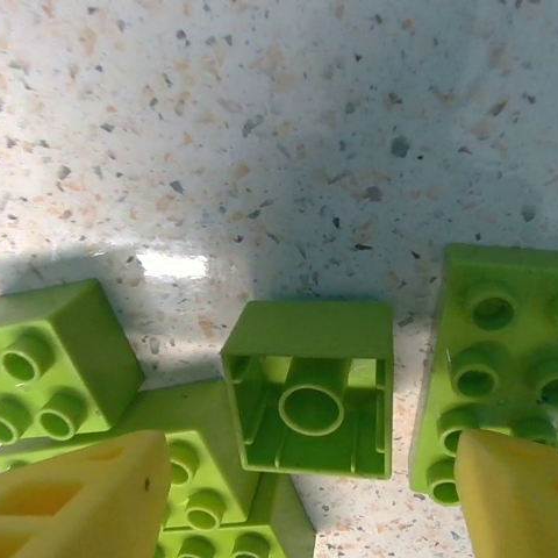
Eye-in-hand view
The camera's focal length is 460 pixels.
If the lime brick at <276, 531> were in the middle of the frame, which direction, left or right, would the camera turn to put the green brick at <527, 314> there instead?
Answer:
Right
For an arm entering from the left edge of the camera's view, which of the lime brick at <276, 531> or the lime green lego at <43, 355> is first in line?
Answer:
The lime green lego
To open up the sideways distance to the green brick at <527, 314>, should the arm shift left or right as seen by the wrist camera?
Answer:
Left
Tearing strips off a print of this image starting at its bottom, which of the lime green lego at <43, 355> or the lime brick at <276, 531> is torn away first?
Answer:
The lime brick
